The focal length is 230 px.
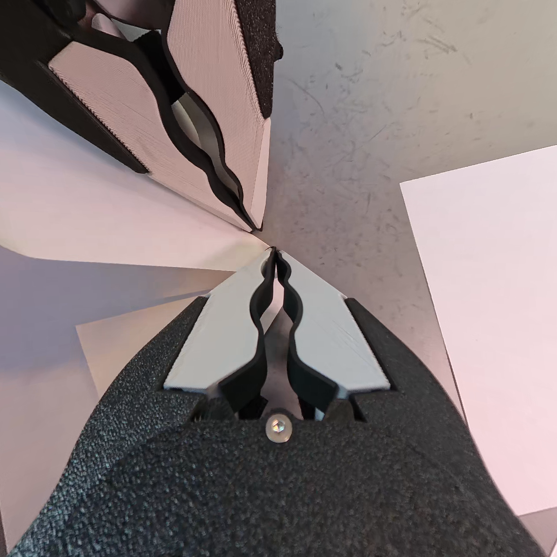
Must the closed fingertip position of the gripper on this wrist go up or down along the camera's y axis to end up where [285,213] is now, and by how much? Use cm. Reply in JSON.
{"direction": "up", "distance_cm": 2.9}

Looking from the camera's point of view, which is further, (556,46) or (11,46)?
(556,46)

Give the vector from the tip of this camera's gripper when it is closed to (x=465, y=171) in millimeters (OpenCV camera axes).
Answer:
(124, -57, 3)

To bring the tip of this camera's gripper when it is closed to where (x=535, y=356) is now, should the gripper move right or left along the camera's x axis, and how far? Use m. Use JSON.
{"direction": "right", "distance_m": 0.162}

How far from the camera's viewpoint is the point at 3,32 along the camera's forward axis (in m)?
0.07

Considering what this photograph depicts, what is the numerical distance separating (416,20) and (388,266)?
17.2 centimetres

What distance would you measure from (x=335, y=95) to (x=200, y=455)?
0.20m

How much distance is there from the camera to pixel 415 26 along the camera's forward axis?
16.1cm

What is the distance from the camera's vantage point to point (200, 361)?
0.232 ft

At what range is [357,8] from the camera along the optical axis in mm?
162

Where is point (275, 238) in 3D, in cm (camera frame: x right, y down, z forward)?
(-0.2, -2.6, 15.5)

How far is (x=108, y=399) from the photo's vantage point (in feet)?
0.20

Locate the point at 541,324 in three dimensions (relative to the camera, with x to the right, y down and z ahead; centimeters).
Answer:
(16.8, 2.9, 14.9)

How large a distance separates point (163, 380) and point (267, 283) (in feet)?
0.18

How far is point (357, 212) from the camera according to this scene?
0.508 feet

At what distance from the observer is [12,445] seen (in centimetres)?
14.8

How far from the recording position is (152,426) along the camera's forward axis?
0.182ft

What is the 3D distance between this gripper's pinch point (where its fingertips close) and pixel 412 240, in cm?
8.9

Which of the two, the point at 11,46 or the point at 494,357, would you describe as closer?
the point at 11,46

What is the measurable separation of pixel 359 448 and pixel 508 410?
16.7cm

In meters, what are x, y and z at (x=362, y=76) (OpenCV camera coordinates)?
(0.057, -0.138, 0.160)

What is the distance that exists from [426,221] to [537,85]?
0.12 meters

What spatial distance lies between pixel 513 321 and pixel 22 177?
26.3 centimetres

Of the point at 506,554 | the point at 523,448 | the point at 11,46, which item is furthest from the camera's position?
the point at 523,448

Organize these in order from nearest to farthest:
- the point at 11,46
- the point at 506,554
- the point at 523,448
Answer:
the point at 506,554, the point at 11,46, the point at 523,448

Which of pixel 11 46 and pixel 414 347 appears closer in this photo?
pixel 11 46

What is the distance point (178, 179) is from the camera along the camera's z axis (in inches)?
4.32
